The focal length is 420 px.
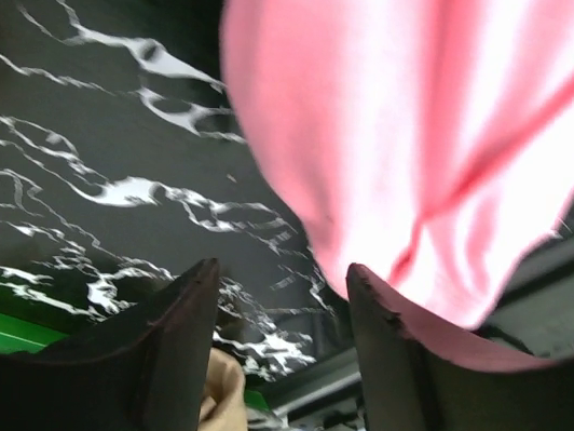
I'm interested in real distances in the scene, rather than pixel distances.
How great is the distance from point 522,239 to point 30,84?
19.6 centimetres

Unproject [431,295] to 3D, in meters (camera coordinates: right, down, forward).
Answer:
(0.071, 0.039, 0.207)

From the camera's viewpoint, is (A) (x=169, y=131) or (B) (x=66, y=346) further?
(A) (x=169, y=131)

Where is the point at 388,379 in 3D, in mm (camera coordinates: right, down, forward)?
(22, 36, 91)

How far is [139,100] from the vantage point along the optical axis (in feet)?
0.476

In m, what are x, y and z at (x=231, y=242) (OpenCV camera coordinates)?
(-0.026, 0.013, 0.201)

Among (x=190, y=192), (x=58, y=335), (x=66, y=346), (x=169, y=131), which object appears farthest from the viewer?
(x=58, y=335)

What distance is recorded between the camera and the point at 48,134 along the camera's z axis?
15.3cm

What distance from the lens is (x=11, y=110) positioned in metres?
0.145

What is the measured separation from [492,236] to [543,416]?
141mm

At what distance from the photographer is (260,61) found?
0.123m

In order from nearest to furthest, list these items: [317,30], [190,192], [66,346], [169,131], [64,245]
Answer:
[66,346] < [317,30] < [169,131] < [190,192] < [64,245]

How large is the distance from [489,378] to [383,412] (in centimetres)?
5.5

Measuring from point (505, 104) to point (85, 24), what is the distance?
133mm

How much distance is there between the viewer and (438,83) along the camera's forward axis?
130mm

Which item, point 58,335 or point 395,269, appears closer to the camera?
point 395,269

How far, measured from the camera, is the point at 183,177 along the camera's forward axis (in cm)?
17.1

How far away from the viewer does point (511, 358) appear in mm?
65

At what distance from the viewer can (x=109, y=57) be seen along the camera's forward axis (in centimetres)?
13.3

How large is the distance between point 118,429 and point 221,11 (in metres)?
0.112

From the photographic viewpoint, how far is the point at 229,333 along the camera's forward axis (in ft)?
0.863

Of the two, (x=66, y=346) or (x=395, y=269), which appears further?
(x=395, y=269)

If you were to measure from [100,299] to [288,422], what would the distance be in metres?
0.203
